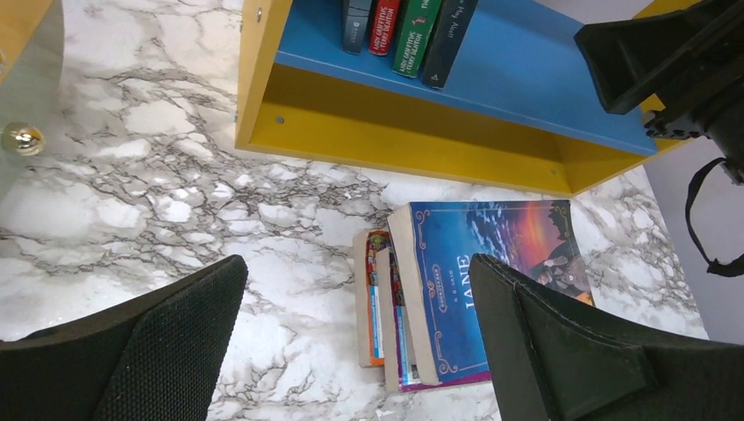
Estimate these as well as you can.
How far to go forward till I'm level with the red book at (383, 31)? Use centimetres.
21.8 cm

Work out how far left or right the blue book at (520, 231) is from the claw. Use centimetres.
15.3 cm right

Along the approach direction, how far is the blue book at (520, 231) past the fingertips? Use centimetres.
14.6 cm

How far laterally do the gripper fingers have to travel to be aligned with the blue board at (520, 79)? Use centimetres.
16.6 cm right

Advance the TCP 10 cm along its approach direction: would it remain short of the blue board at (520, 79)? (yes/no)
yes

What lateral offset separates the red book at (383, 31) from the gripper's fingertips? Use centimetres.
1.6 cm right

